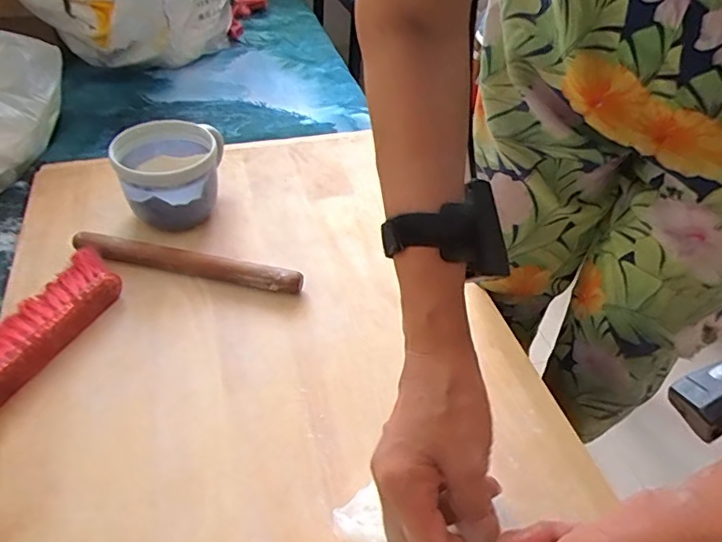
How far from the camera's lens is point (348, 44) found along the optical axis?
1474mm

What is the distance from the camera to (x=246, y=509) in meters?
0.41

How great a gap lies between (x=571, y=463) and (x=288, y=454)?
247 mm

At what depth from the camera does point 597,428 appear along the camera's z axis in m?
0.67

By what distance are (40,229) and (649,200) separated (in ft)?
2.19

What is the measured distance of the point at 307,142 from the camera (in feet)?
2.67

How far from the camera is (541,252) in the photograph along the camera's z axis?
0.55 m

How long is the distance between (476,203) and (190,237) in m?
0.39

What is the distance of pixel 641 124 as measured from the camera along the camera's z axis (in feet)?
1.45

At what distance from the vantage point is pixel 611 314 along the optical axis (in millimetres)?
534

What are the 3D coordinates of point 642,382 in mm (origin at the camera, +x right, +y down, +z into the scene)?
(319, 127, 597)

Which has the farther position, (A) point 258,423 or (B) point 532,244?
(B) point 532,244

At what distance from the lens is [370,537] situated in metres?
0.36

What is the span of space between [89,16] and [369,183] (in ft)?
1.79

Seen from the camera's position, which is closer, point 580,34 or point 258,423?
point 580,34

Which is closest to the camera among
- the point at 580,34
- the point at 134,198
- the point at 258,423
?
the point at 580,34

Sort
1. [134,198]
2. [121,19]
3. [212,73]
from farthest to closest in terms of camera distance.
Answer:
[212,73]
[121,19]
[134,198]

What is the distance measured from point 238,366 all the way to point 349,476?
0.501 ft

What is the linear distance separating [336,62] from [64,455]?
882 mm

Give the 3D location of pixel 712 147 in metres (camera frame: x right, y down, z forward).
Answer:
(0.286, -0.101, 0.430)

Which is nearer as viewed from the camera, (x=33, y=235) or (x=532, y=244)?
(x=532, y=244)

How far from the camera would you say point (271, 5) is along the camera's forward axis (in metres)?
1.21

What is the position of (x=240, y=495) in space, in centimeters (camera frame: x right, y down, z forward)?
(-9.8, 18.1, 41.7)
